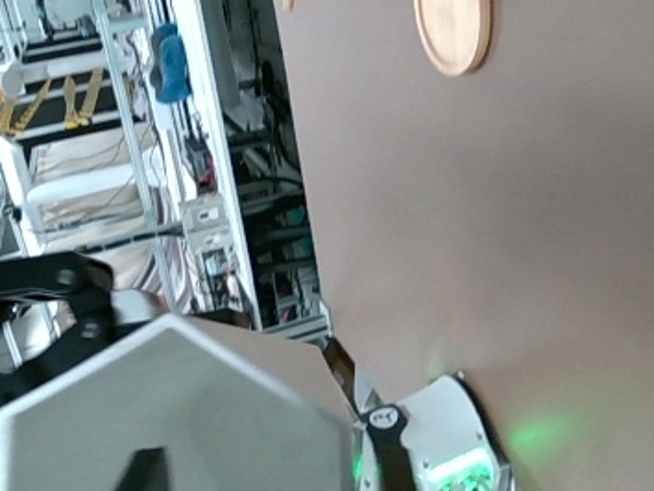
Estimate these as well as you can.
Comparing the spot at pixel 394,133 and the spot at pixel 366,224, the more distant object is the spot at pixel 366,224.
The camera sees the spot at pixel 608,26 at a depth of twenty inches.
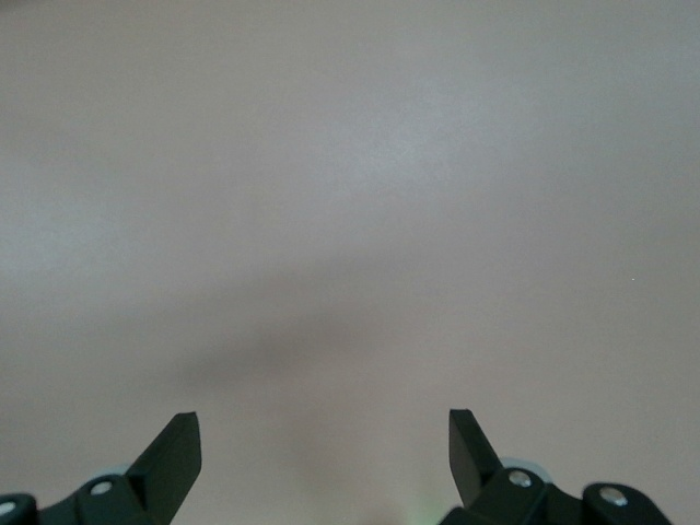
Comparing the spot at pixel 518,69 and the spot at pixel 28,466, the more distant object is the spot at pixel 28,466.
The camera sees the spot at pixel 492,166 at a depth of twenty-four inches.
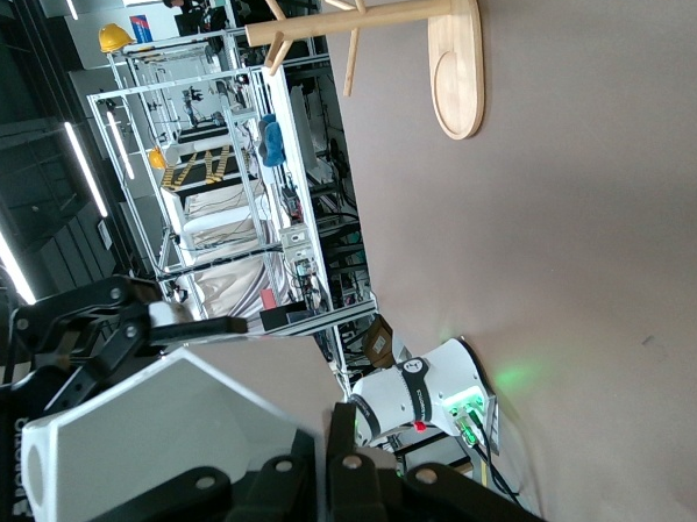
Comparing the spot at pixel 365,474 and the spot at pixel 420,166, the more distant object is the spot at pixel 420,166.
The camera sees the spot at pixel 265,412 at a depth of seven inches.
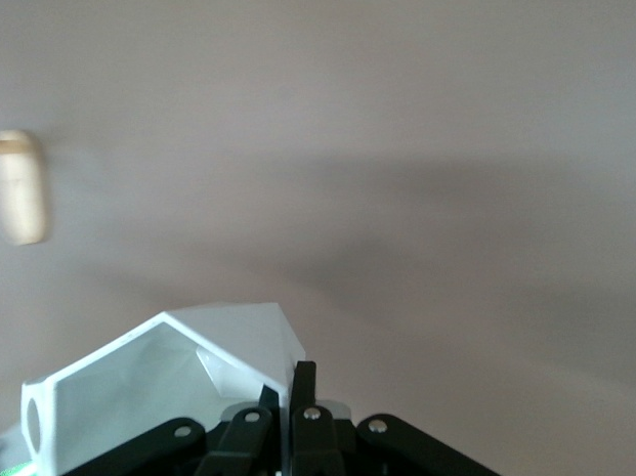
Comparing the spot at pixel 381,220 and the spot at pixel 79,268, the more distant object is the spot at pixel 79,268.
The camera sees the spot at pixel 546,289 at a depth of twelve inches.
